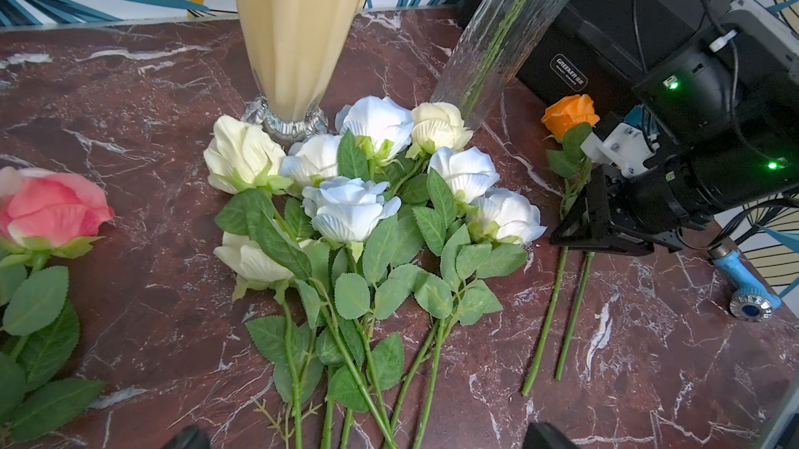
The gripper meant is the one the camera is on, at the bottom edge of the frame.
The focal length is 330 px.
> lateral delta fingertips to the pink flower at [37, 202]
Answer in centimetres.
left 23.5 centimeters
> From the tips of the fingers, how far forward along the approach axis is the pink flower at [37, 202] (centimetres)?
approx. 16.3 centimeters
